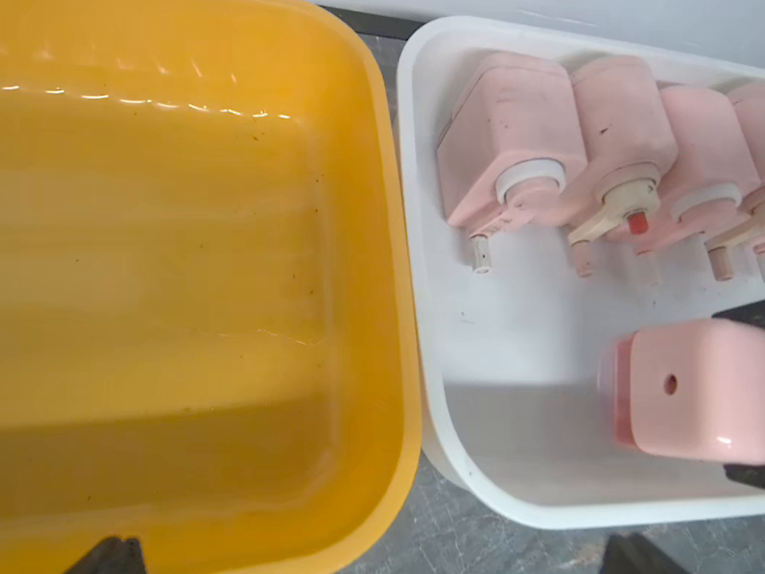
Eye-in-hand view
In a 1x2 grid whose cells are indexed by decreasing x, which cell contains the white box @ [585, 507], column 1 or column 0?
column 0
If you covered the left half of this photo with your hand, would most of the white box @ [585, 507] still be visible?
yes
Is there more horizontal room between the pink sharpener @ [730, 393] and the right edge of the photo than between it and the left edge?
no
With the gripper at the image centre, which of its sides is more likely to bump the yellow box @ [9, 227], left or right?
left
